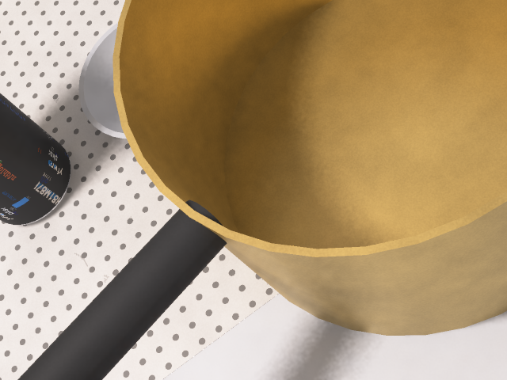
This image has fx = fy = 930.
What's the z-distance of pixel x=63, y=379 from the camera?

I'd say 31.7 centimeters.

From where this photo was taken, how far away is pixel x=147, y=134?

I'd say 38.4 centimeters.

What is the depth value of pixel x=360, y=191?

The camera is 44.3 centimeters from pixel x=360, y=191.

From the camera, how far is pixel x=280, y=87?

Around 48.3 centimeters.

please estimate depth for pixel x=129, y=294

About 32.8 centimeters from the camera.

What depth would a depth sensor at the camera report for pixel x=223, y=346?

About 44.1 centimeters.

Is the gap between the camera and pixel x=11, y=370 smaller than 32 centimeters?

no

